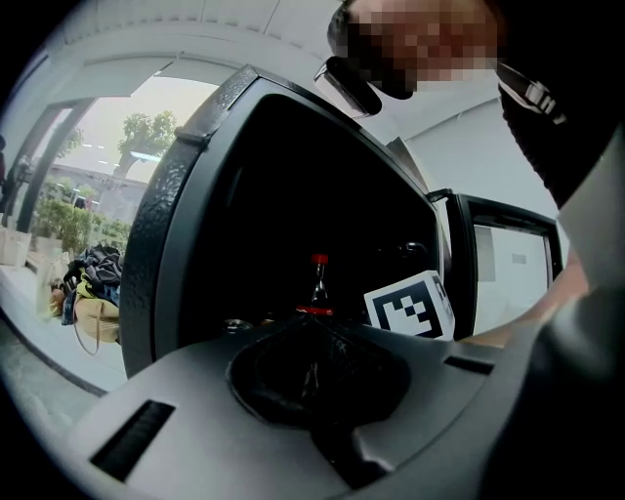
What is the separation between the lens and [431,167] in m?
1.31

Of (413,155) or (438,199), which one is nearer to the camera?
(438,199)

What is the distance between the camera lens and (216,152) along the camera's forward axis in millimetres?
75

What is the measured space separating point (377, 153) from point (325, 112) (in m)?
0.07

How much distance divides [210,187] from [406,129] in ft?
8.16

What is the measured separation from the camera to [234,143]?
8.1cm

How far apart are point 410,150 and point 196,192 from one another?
1148 mm

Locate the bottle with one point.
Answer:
[318,284]

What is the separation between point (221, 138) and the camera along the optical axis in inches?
3.01

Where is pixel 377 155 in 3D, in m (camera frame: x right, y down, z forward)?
(0.070, -0.099, 0.137)

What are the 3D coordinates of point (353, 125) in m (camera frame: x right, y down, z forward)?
(0.041, -0.125, 0.123)

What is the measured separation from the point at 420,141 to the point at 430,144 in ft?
0.55

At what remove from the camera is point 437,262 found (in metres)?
0.21

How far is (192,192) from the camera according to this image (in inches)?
2.70

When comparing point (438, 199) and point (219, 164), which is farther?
point (438, 199)

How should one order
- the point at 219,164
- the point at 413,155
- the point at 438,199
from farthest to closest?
the point at 413,155, the point at 438,199, the point at 219,164

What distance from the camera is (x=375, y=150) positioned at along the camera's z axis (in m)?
0.14

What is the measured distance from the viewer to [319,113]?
0.341 feet
